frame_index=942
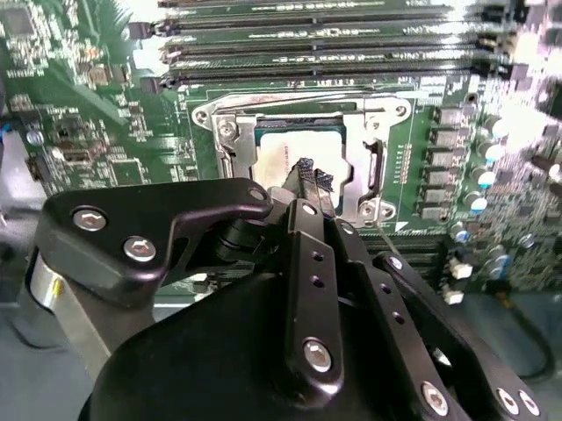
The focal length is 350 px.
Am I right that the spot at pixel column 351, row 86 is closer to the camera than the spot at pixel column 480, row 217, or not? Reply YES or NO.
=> YES
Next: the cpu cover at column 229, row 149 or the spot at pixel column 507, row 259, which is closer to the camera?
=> It's the cpu cover at column 229, row 149.
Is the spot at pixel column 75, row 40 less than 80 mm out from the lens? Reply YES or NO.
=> NO
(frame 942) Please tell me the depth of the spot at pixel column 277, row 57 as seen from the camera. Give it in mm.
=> 150 mm from the camera.
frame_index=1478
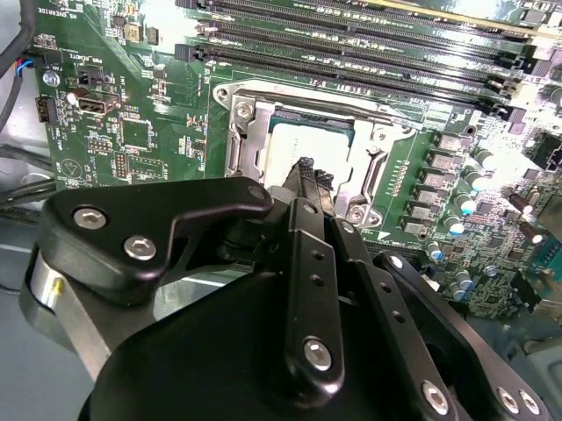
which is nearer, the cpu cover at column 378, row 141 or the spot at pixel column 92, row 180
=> The cpu cover at column 378, row 141 is in front.
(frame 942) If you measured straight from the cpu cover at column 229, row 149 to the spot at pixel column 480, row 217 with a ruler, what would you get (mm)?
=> Roughly 141 mm in a straight line.
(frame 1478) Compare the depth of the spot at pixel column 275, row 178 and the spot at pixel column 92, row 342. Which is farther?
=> The spot at pixel column 275, row 178 is deeper.
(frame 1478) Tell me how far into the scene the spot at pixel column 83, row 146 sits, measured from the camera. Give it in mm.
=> The camera is 194 mm from the spot at pixel column 83, row 146.
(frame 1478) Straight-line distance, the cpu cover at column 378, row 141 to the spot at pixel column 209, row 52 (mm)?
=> Around 92 mm, point to point.
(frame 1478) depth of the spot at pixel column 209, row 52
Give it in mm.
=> It's roughly 161 mm from the lens.
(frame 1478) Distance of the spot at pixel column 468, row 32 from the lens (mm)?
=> Around 151 mm.
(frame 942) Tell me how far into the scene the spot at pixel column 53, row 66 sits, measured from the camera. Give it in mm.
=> Roughly 158 mm.
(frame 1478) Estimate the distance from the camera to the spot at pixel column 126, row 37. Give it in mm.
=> Close to 162 mm.
